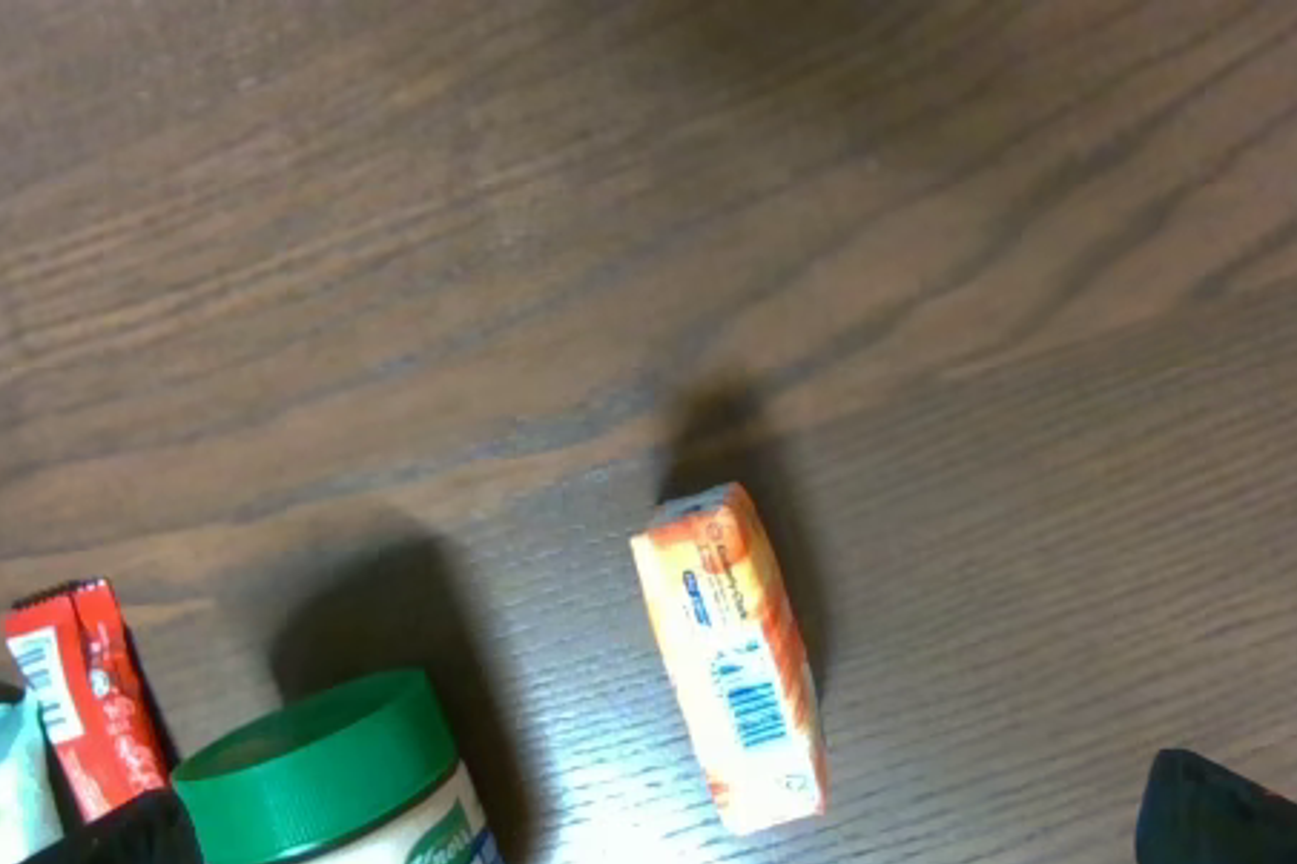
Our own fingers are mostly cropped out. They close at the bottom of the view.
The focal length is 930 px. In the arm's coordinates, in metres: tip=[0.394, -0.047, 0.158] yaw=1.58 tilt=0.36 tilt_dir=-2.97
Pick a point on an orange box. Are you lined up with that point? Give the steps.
Orange box: at (721, 615)
Going straight down, the gripper lands at: (678, 631)
Offset right in the image ≈ 0.009 m
Offset up in the image ≈ 0.004 m
Image right, in the arm's axes = (cos(yaw), sin(yaw)) = (cos(1.58), sin(1.58)) = (-0.009, 1.000)
Image up, in the arm's axes = (-sin(yaw), cos(yaw)) = (-1.000, -0.009)
Move = offset right × image right + offset up × image up = 0.009 × (-0.009, 1.000) + 0.004 × (-1.000, -0.009) = (-0.004, 0.009) m
New position = tip + move = (0.394, -0.047) + (-0.004, 0.009) = (0.390, -0.038) m
Distance to move = √((-0.004)² + 0.009²) = 0.010 m
Lined up (within 0.02 m)? 0.010 < 0.02, so yes
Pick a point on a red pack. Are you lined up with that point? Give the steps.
Red pack: at (64, 627)
Going straight down, the gripper lands at: (678, 631)
Offset right in the image ≈ -0.180 m
Offset up in the image ≈ -0.011 m
Image right, in the arm's axes = (cos(yaw), sin(yaw)) = (cos(1.58), sin(1.58)) = (-0.009, 1.000)
Image up, in the arm's axes = (-sin(yaw), cos(yaw)) = (-1.000, -0.009)
Move = offset right × image right + offset up × image up = -0.180 × (-0.009, 1.000) + (-0.011) × (-1.000, -0.009) = (0.013, -0.180) m
New position = tip + move = (0.394, -0.047) + (0.013, -0.180) = (0.407, -0.227) m
Distance to move = √(0.013² + (-0.180)²) = 0.180 m
Lined up (within 0.02 m)? 0.180 ≥ 0.02, so no
